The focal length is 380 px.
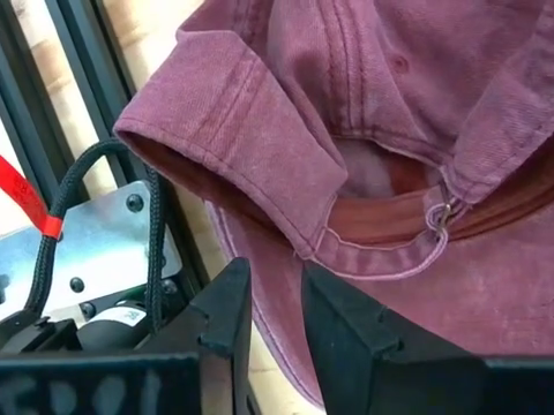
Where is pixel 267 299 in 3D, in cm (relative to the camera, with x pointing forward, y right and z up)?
(14.7, -0.4, -3.6)

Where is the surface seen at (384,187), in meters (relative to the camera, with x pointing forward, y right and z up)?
(0.175, 0.049, 0.009)

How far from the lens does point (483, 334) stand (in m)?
0.17

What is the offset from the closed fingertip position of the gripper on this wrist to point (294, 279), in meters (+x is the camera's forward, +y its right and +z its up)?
(0.046, 0.006, -0.010)

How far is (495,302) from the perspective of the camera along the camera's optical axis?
0.556 feet

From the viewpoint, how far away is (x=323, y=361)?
84mm

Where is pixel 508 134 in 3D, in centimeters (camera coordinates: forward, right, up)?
(13.2, 7.8, 2.5)

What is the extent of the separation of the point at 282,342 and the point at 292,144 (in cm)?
7.7

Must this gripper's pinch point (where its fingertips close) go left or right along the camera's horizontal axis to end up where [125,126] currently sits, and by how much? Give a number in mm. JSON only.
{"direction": "left", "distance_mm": 48}

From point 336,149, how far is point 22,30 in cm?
18.7

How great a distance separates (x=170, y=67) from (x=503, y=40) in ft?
0.42

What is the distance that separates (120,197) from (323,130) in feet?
0.34

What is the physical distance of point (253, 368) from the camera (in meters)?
0.21

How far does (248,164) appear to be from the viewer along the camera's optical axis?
121mm

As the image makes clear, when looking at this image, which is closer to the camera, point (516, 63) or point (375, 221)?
point (516, 63)

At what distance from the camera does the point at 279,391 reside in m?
0.21

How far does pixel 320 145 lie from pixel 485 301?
0.333 ft

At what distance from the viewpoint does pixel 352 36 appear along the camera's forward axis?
5.49 inches

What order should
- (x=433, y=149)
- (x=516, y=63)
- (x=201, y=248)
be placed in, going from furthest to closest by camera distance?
(x=201, y=248) > (x=433, y=149) > (x=516, y=63)

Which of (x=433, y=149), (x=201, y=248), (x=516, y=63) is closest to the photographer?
(x=516, y=63)

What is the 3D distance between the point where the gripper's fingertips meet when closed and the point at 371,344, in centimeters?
4.9

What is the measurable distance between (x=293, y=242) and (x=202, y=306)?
2.61 inches

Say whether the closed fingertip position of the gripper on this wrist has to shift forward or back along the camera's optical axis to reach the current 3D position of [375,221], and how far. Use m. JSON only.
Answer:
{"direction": "forward", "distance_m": 0.054}

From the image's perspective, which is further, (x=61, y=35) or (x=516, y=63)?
(x=61, y=35)

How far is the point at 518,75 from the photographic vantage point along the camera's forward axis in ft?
0.43

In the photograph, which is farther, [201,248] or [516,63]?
[201,248]

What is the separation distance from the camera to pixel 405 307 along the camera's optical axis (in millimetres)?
172
